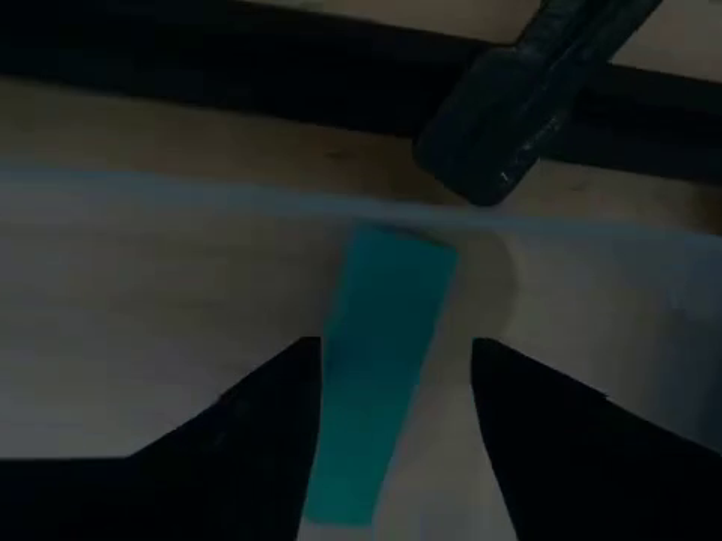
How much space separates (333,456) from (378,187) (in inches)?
2.74

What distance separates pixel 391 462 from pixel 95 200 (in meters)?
0.106

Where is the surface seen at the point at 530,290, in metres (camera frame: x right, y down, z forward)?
(0.046, 0.005, 0.133)

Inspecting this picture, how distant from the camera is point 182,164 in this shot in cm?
11.9

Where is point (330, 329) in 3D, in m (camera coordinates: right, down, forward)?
(-0.008, 0.014, 0.119)

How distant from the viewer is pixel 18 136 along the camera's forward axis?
0.114 meters

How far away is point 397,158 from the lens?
0.122 m

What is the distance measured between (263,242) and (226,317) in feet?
0.074

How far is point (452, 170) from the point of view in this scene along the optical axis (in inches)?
4.00

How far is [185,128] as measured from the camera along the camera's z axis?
0.116 m

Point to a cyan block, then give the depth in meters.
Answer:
(385, 347), 0.121 meters

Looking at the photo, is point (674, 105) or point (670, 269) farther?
point (670, 269)

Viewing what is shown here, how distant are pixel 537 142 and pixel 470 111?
1.5cm

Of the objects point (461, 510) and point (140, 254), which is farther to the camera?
point (461, 510)

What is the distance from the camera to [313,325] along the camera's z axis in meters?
0.130

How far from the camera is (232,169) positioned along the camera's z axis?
0.120m

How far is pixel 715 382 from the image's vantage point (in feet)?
0.474
